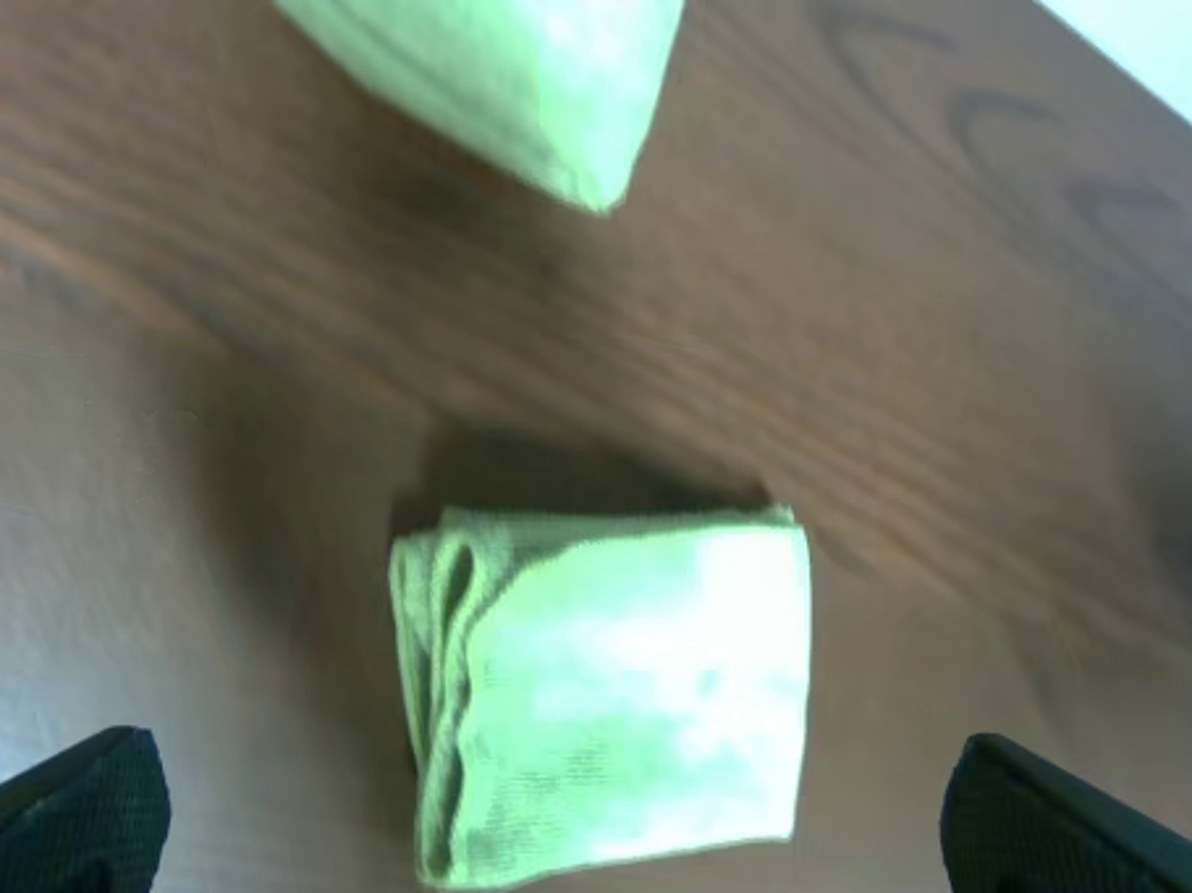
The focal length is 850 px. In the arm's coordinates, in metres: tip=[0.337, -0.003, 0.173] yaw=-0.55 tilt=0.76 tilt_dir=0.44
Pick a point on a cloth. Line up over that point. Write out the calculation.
Cloth: at (606, 632)
Spot straight below the gripper: (260, 664)
Error right in the picture ~ 0.092 m
Error up in the picture ~ 0.012 m
Picture right, in the arm's axes = (cos(yaw), sin(yaw)) = (cos(-0.55), sin(-0.55)) = (0.853, -0.523)
Picture up, in the arm's axes = (-sin(yaw), cos(yaw)) = (0.523, 0.853)
Move = error right * picture right + error up * picture up = 0.092 * (0.853, -0.523) + 0.012 * (0.523, 0.853) = (0.085, -0.038) m
Target = tip + move = (0.337, -0.003) + (0.085, -0.038) = (0.422, -0.041) m
Distance to move = sqrt(0.085**2 + (-0.038)**2) = 0.093 m
Lined up before moving (within 0.02 m)? 0.093 >= 0.02, so no
